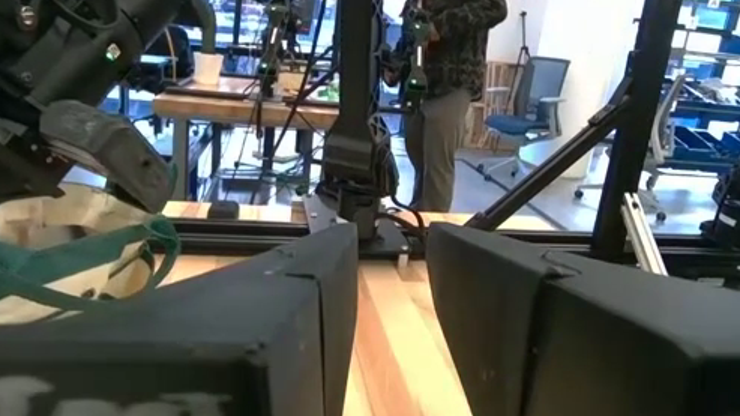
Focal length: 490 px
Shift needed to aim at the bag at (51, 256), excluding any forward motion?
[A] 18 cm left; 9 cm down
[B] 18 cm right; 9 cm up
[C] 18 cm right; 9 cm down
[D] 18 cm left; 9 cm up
[A]
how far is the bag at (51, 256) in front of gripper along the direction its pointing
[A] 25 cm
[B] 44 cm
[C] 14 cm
[C]
